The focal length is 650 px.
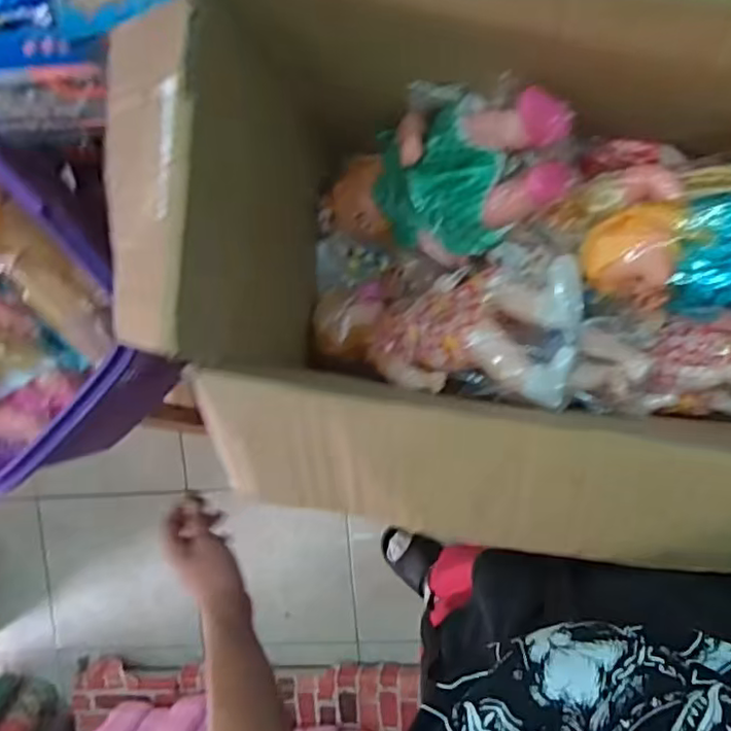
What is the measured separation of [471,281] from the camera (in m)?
0.667

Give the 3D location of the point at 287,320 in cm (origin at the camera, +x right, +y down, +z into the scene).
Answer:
(-7.5, -3.8, 72.8)

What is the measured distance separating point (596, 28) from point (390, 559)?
119.5cm

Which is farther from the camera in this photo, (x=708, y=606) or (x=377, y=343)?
(x=377, y=343)

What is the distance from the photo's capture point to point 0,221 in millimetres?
821

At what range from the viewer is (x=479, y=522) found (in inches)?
20.42

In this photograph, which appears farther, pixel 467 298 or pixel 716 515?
pixel 467 298

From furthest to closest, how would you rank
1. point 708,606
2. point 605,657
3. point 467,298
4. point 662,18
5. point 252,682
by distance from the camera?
point 467,298, point 252,682, point 662,18, point 708,606, point 605,657

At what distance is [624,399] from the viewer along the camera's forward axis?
0.618 meters

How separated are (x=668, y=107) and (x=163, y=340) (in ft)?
1.521

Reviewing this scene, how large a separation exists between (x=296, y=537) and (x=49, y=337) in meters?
0.813

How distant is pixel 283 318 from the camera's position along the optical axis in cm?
71.6

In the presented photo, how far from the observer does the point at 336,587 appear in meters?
1.502

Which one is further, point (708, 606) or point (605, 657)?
point (708, 606)

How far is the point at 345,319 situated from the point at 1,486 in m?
0.385

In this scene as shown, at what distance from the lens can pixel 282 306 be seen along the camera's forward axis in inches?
27.99

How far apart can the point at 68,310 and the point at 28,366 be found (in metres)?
0.101

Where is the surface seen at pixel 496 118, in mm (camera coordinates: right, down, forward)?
(120, -205, 588)

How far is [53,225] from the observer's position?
0.730 metres

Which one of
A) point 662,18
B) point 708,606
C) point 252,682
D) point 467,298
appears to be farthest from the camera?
point 467,298

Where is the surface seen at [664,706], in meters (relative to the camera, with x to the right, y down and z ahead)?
(0.163, 0.187, 0.306)

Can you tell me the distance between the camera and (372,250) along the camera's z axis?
0.829 metres

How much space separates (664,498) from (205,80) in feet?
1.507
